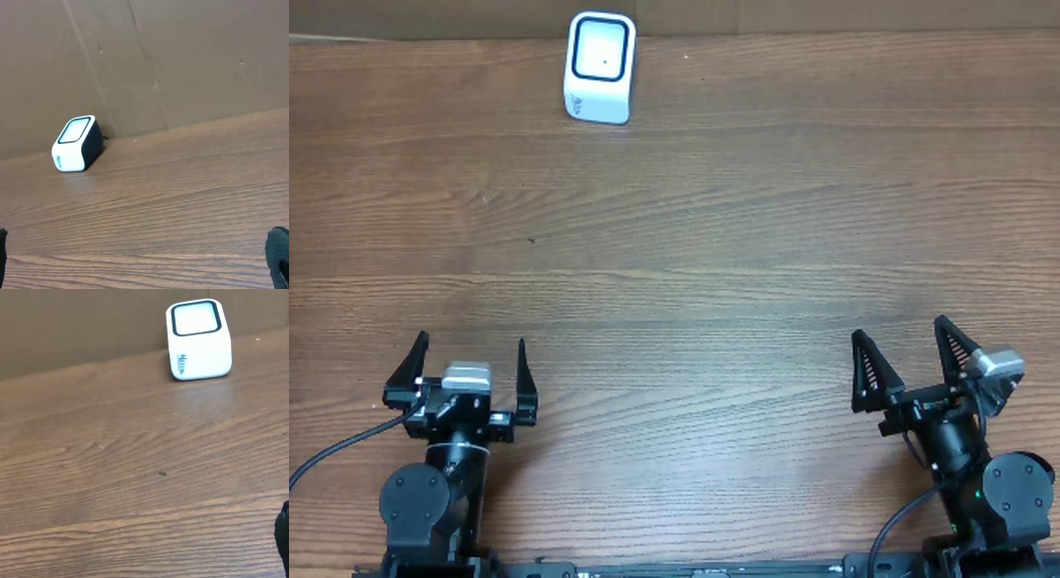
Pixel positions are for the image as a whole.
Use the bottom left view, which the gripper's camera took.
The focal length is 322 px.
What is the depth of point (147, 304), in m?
0.595
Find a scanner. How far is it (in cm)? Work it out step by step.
Position in the image: (200, 340)
Endpoints: (168, 342), (230, 336)
Apparent size = √((230 - 168)² + (342 - 336)²) = 62 px
True size ≈ 9.0 cm
Distance from the camera = focal length · true size / apparent size = 322 · 9.0 / 62 = 46.7 cm
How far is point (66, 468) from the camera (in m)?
0.380
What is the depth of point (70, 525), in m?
0.308
